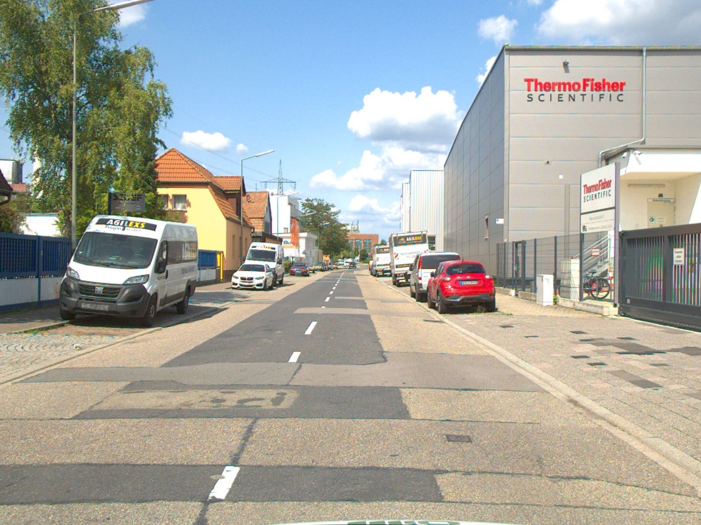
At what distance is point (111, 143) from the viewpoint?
2244 cm

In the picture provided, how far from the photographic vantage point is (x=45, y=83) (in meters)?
22.5

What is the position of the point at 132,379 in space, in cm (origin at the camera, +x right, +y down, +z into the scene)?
(-276, 142, 906)

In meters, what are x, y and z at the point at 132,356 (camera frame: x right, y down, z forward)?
(-3.42, 1.41, 11.19)

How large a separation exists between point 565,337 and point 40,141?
63.1ft

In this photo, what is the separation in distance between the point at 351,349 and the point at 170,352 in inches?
118

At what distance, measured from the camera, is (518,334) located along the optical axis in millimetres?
14605

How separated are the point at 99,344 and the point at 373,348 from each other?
16.4 feet

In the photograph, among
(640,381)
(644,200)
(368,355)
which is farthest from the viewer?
(644,200)

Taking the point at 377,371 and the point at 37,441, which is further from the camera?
the point at 377,371

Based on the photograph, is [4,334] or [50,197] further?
[50,197]

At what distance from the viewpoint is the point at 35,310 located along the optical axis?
18.8m

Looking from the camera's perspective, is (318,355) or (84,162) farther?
(84,162)

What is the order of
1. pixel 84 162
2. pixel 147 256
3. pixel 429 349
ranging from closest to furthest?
pixel 429 349 < pixel 147 256 < pixel 84 162

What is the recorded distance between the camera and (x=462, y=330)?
54.8ft

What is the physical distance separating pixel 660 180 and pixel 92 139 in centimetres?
2364

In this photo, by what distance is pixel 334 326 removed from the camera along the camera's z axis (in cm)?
1620

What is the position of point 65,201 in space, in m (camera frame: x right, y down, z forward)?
(-9.35, -1.92, 23.45)

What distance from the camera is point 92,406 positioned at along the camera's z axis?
753cm

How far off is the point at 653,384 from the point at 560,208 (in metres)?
24.0

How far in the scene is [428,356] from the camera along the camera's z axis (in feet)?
37.8

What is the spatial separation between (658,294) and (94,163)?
16352mm

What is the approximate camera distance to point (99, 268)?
1608 centimetres
